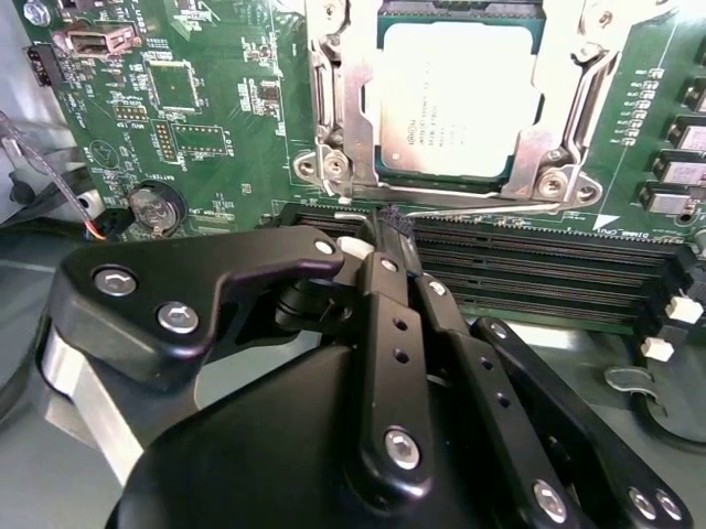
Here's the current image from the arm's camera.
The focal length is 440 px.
Q1. Compute the depth of the spot at (470, 81) in camera coordinates. Reply in plain English.
A1. From where the picture was taken, the spot at (470, 81) is about 11.9 cm away.

Q2. Compute the depth of the spot at (386, 421) in camera coordinates. Reply in plain English.
A2. From where the picture was taken, the spot at (386, 421) is about 6.7 cm away.

Q3. Compute the depth of the spot at (695, 403) in camera coordinates. Reply in plain English.
A3. From where the picture was taken, the spot at (695, 403) is about 15.5 cm away.

Q4. Compute the depth of the spot at (174, 56) in camera coordinates. Reply in plain English.
A4. From where the picture was taken, the spot at (174, 56) is about 14.1 cm away.

Q5. Compute the depth of the spot at (298, 411) in camera coordinates. Reply in plain English.
A5. From where the picture was taken, the spot at (298, 411) is about 7.1 cm away.

